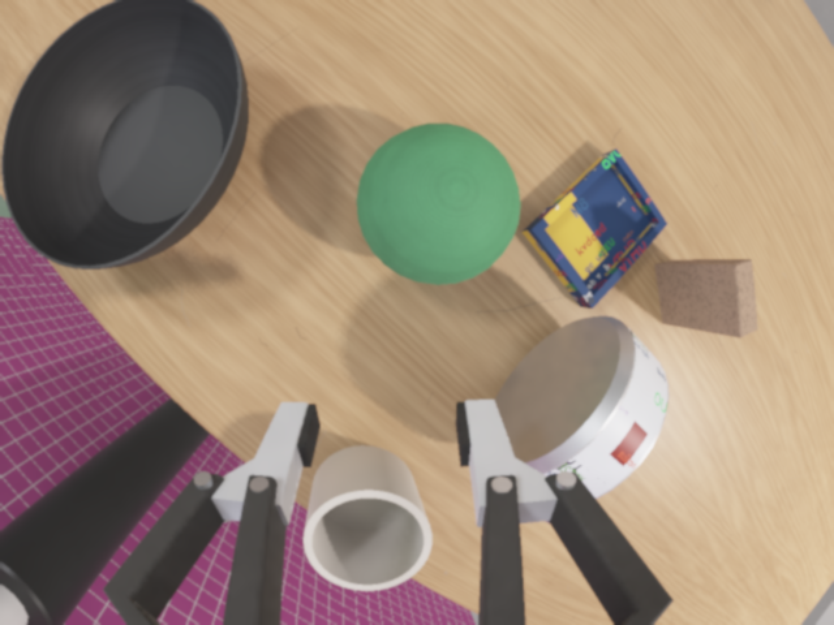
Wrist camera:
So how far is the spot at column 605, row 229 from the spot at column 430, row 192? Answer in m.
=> 0.124
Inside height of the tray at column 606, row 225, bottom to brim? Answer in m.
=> 0.008
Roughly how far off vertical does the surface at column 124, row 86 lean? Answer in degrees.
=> 40
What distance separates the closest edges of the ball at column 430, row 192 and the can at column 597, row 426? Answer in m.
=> 0.051
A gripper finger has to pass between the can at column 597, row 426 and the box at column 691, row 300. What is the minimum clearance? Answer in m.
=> 0.049
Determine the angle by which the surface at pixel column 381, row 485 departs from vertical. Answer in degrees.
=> 1
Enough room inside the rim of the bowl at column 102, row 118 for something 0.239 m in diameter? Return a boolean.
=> False
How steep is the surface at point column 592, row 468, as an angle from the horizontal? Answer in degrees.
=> 20
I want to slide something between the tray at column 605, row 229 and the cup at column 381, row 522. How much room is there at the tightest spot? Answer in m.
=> 0.125
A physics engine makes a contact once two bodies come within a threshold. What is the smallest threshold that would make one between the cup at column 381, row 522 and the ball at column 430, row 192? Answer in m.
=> 0.085
